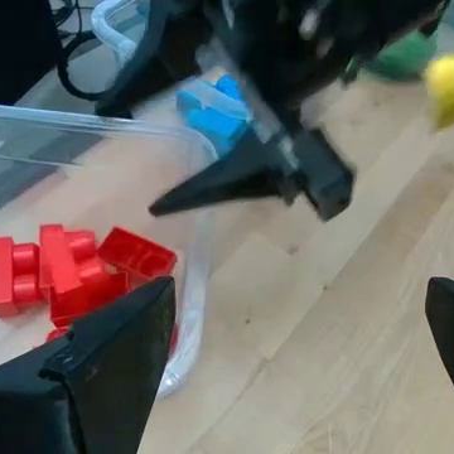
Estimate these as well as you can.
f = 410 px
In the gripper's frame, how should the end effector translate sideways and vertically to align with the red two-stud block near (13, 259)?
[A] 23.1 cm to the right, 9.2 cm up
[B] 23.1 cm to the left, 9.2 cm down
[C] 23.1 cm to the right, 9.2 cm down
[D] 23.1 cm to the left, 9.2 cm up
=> B
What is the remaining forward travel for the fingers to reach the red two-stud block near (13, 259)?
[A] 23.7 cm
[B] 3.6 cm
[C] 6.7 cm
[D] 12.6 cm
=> A
